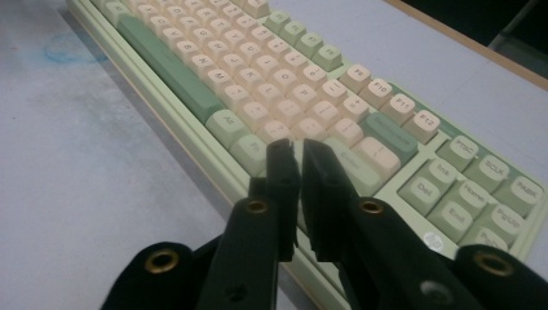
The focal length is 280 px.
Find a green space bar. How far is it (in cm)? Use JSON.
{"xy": [202, 102], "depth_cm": 16.7}
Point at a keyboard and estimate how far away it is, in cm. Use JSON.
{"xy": [241, 78], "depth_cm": 18.7}
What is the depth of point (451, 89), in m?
0.287
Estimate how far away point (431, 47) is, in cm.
34.2
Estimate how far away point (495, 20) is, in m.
1.286
